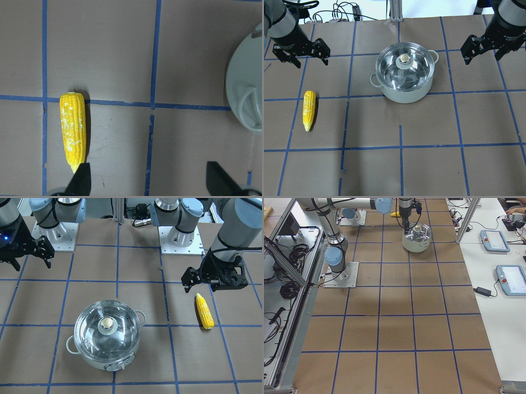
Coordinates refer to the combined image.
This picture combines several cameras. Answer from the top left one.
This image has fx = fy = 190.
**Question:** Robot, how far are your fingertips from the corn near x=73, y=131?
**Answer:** Distance is 26.0cm.

